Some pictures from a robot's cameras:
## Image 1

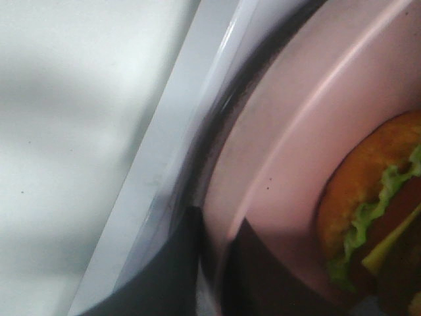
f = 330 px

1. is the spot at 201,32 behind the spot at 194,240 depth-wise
Yes
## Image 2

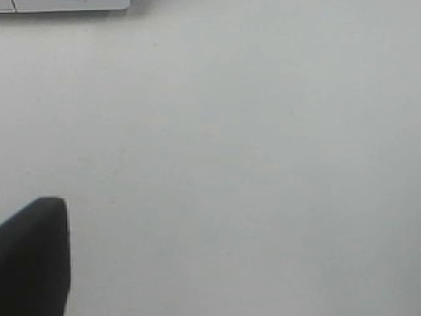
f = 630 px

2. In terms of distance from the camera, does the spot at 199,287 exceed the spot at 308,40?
No
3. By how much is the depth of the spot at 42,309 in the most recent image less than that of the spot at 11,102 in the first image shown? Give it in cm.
2.7
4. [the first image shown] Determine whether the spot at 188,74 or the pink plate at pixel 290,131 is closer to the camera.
pink plate at pixel 290,131
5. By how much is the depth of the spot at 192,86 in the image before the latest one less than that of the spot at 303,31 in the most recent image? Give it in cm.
37.6
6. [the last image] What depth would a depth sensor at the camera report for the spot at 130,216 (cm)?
41.8
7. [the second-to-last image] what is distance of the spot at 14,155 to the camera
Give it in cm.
14.5
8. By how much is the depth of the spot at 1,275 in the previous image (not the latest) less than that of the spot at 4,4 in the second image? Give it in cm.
35.5
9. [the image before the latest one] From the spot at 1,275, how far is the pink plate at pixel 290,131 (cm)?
16.0
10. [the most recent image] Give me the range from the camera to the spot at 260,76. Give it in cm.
48.2
